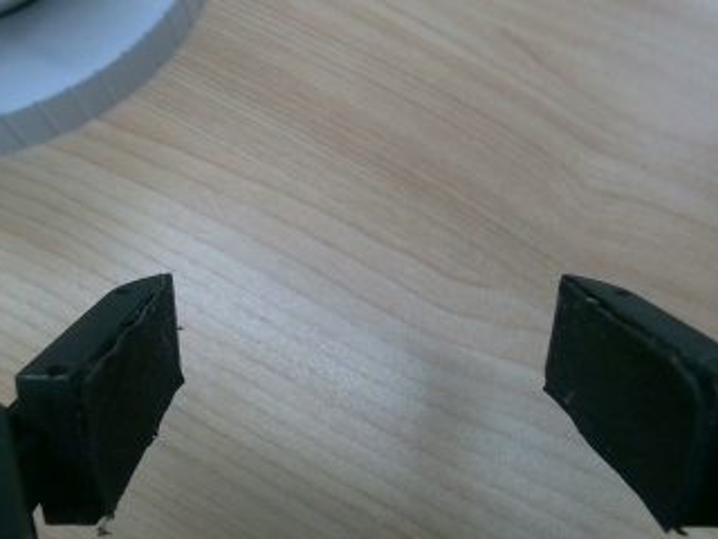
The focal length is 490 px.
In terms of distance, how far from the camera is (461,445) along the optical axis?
130 millimetres

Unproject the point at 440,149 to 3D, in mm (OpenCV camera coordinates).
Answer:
(26, -39, 162)

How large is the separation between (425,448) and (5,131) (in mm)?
150

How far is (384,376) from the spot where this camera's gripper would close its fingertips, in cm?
3.0

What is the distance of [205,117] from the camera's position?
155 millimetres

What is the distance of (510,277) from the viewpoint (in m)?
0.148

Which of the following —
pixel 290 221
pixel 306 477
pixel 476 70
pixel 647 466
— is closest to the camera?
pixel 647 466

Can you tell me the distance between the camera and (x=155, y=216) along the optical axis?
0.141 metres

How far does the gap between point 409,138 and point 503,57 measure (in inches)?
2.03

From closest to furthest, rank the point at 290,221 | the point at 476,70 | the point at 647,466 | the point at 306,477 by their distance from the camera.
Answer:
the point at 647,466, the point at 306,477, the point at 290,221, the point at 476,70

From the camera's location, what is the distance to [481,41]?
7.11 inches

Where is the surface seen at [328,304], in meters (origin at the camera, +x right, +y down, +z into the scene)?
(-0.009, 0.010, 0.138)

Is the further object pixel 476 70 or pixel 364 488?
pixel 476 70

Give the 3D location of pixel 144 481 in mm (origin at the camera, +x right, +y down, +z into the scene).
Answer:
(-53, 53, 116)

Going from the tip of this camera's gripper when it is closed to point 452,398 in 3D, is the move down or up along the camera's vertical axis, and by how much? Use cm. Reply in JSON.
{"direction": "down", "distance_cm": 2.6}

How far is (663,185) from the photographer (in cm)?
16.7

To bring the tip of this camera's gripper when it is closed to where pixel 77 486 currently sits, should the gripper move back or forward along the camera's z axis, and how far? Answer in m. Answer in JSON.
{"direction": "back", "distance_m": 0.050}

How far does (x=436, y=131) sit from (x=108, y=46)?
0.351ft

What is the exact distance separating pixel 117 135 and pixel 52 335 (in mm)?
65

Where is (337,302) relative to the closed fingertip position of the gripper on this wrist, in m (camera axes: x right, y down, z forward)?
(-0.006, 0.001, 0.026)

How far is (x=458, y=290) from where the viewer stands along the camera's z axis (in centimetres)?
14.5

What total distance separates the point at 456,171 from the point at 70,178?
0.121m

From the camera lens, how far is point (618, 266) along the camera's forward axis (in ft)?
0.505

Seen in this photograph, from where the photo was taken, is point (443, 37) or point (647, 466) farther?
point (443, 37)

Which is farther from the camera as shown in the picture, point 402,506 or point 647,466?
point 402,506

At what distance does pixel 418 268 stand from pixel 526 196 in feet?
0.145

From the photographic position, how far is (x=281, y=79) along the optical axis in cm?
16.4
